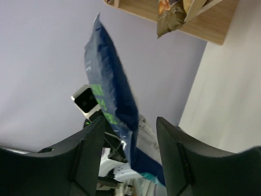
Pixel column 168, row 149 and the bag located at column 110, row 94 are 65 millimeters apart.
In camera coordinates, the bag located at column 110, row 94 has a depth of 137 millimeters.
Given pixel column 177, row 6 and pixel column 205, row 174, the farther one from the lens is pixel column 177, row 6.
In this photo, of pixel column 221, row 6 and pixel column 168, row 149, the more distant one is pixel column 221, row 6.
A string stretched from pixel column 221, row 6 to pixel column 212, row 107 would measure 371 millimeters.
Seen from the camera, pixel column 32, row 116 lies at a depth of 745 millimeters.
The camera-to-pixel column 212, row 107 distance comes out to 575 millimeters.
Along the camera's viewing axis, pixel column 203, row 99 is 639 millimeters out.
